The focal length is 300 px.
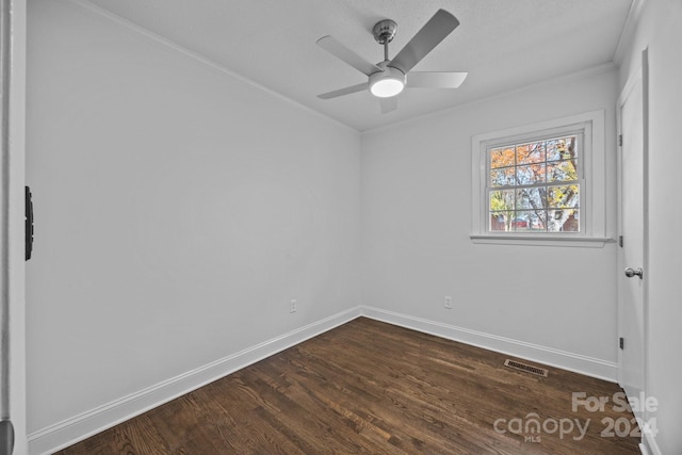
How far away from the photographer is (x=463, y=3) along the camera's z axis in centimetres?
174

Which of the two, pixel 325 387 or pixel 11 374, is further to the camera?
pixel 325 387

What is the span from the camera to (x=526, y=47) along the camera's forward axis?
7.06 feet

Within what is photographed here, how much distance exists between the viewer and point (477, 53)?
223cm

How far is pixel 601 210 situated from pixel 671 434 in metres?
1.68

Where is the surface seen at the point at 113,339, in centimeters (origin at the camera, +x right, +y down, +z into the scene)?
(-143, 70, 187)

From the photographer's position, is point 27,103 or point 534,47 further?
point 534,47

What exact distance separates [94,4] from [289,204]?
191 cm

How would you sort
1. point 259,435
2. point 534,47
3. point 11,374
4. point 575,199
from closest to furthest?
point 11,374
point 259,435
point 534,47
point 575,199

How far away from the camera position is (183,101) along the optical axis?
221cm

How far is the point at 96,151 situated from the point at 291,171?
159 centimetres

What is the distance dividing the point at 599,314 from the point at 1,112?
334 centimetres

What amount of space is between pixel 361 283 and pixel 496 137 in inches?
91.0

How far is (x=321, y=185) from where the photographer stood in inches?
134

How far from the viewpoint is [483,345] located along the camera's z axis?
297 cm

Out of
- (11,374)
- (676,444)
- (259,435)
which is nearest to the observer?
(11,374)

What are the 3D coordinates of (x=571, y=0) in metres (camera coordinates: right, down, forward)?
(1.33, -1.31, 1.72)

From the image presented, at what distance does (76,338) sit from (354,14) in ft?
8.30

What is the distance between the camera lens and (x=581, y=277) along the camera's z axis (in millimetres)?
2486

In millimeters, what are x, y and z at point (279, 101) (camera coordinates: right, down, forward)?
(-599, -1229, 2918)

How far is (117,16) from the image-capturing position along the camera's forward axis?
1858 millimetres

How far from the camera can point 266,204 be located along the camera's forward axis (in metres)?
2.81

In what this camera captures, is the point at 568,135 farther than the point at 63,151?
Yes
